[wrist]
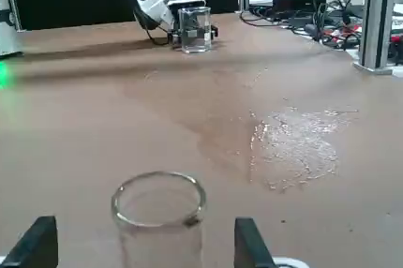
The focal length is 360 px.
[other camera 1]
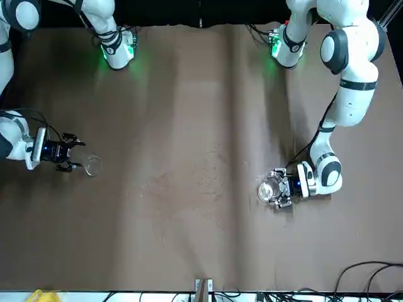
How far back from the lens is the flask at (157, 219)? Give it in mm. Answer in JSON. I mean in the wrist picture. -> {"answer_mm": 346}
